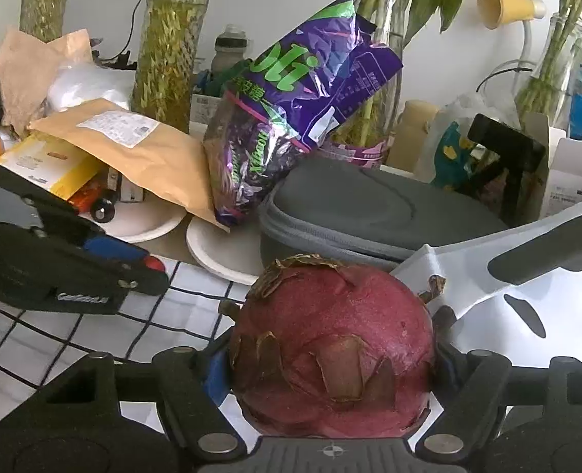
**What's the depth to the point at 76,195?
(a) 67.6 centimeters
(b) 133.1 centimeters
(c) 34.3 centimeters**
(c) 34.3 centimeters

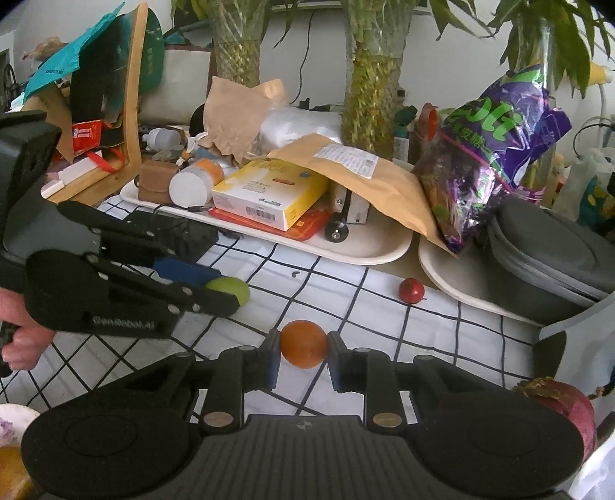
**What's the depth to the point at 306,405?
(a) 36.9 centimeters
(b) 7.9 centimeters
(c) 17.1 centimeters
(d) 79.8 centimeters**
(c) 17.1 centimeters

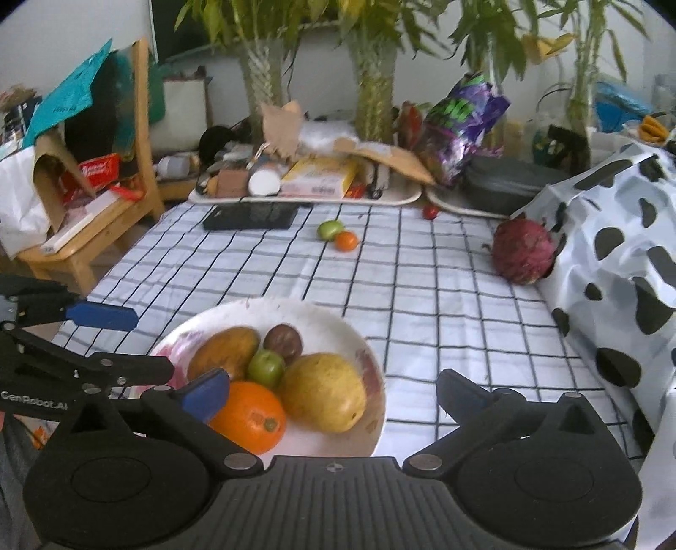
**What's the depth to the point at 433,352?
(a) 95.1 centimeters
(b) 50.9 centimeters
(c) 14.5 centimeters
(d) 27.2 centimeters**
(d) 27.2 centimeters

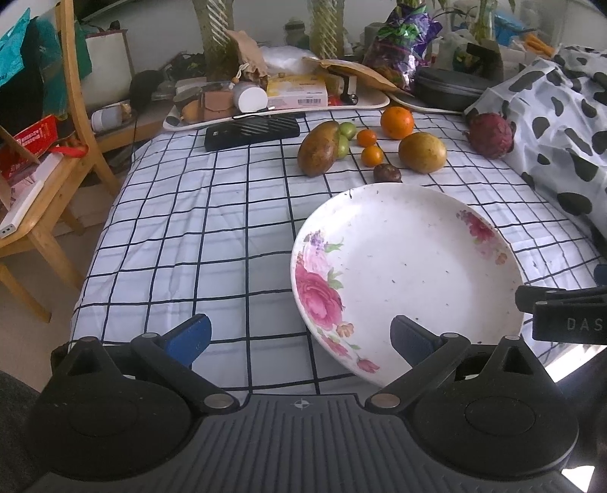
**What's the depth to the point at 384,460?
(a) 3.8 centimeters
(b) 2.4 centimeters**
(a) 3.8 centimeters

